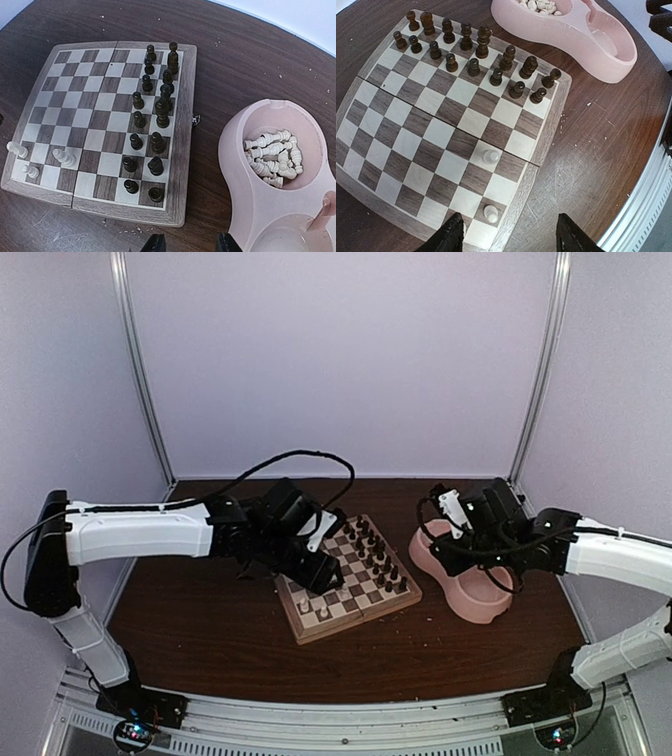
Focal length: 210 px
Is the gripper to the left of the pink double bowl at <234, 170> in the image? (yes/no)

yes

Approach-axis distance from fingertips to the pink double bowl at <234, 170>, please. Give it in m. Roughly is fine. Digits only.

0.15

